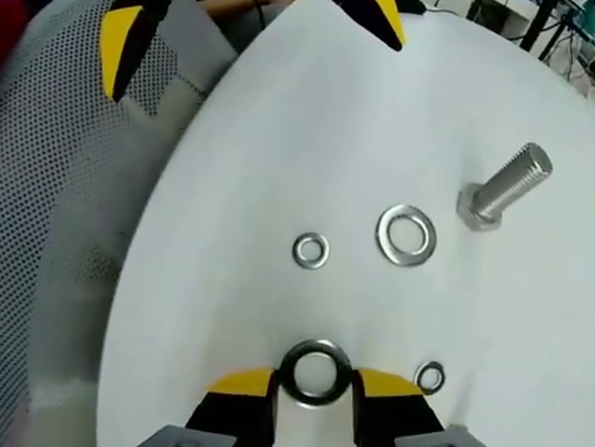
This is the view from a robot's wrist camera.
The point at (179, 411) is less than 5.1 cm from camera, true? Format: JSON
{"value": false}
